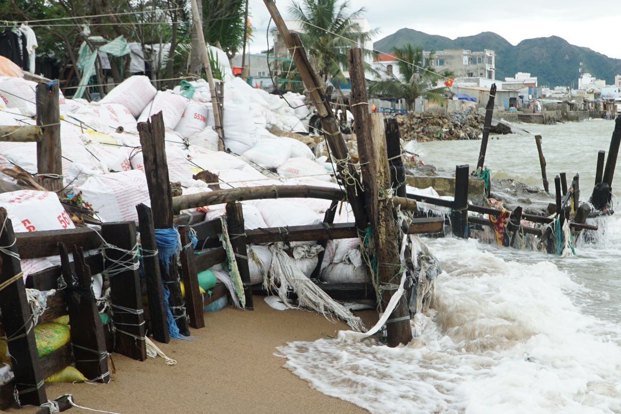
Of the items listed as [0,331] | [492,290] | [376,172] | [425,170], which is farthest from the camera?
[425,170]

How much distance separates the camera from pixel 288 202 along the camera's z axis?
758 centimetres

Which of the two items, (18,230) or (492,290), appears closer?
(18,230)

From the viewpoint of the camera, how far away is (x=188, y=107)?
12684 millimetres

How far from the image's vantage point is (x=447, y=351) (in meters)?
6.35

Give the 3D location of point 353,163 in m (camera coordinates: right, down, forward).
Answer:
(0.40, -0.39, 6.97)

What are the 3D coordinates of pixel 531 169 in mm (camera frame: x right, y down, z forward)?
(8727, -1457, 29257)

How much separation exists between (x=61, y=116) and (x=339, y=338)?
197 inches

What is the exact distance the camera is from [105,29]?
21.9m

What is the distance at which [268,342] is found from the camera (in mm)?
6193

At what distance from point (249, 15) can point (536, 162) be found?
16.1 meters

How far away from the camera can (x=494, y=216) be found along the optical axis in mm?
12720

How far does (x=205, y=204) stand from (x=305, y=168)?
201 inches

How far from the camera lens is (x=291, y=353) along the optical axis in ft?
19.8

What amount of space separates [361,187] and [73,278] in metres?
2.88

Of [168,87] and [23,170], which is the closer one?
[23,170]

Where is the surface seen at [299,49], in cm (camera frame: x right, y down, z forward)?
(-11, -179, 882)

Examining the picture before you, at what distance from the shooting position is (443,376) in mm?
5677

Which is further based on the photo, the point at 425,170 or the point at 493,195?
the point at 425,170

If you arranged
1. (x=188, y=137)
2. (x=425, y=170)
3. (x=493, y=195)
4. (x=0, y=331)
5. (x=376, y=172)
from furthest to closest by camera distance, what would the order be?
(x=425, y=170) → (x=493, y=195) → (x=188, y=137) → (x=376, y=172) → (x=0, y=331)

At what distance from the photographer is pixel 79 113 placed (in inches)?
417

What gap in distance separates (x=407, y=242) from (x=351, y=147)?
38.5 ft

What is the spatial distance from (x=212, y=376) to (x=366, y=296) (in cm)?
233
